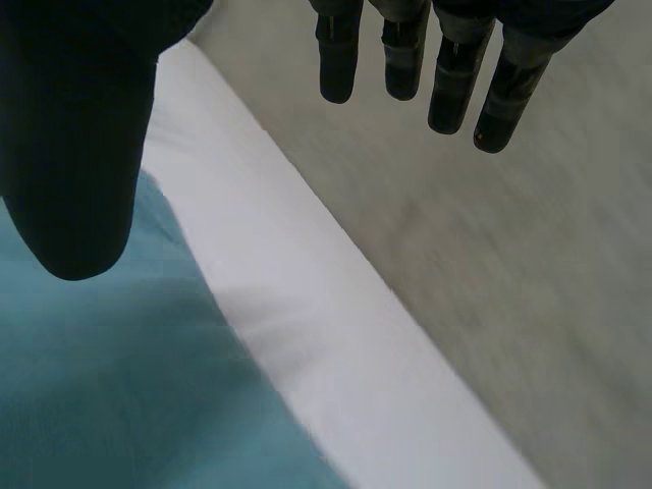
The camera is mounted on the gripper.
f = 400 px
### Which one is more distant from the lens: point (329, 250) or point (404, 389)?
point (329, 250)

### How far is point (441, 472) from where the picture was taken (m)?
0.432

### Distance, point (632, 275) to point (493, 471) (m)?
0.302

### Compute the depth of point (632, 275) in camera coordinates. Give it in m.
0.504

### Quick one: depth of point (572, 418) (m)?
0.535

